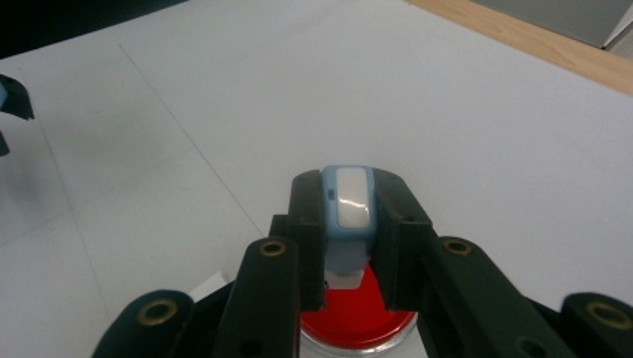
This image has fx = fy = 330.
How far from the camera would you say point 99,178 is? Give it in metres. The camera is 0.235 metres from point 99,178.
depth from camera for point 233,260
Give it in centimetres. 19.0 centimetres, roughly.
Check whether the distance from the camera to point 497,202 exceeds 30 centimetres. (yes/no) No
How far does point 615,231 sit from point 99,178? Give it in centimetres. About 33.8 centimetres, straight-line.
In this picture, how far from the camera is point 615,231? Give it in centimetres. Roughly 18.8 centimetres from the viewpoint.
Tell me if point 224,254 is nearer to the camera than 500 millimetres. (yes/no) Yes
